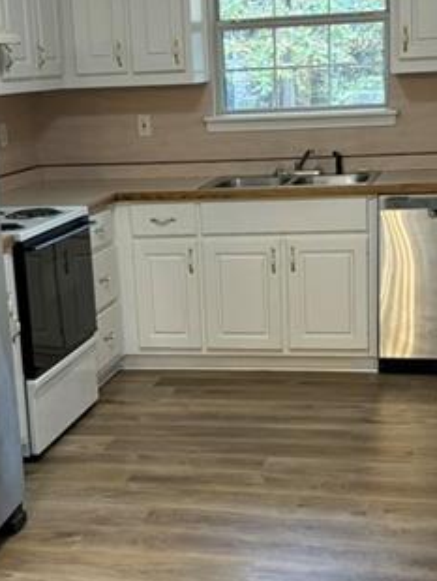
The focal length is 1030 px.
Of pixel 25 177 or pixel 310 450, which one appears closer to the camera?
pixel 310 450

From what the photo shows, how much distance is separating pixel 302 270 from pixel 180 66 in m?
1.16

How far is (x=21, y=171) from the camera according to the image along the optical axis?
5371mm

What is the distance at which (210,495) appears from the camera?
11.7ft

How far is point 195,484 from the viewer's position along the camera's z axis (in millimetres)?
3662

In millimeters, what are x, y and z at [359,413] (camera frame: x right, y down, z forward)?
(587, 515, 4308)

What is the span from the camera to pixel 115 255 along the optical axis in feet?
16.2

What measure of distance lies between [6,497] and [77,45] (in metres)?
2.62

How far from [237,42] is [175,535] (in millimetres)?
2881

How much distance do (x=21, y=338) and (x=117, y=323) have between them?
1.21 meters

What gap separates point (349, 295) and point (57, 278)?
1405 millimetres

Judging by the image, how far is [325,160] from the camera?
518cm

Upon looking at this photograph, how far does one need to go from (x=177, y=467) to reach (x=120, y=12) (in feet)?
7.70

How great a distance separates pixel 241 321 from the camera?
4882 mm

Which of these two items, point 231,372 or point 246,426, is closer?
point 246,426

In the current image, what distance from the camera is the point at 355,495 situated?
3491 millimetres

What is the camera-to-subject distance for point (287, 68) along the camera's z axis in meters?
5.25

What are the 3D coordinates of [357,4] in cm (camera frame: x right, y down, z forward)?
(67, -138, 511)

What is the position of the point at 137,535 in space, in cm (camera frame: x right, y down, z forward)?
(-26, 79, 328)

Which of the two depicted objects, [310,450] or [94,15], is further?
[94,15]

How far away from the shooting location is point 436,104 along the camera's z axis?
16.6 ft
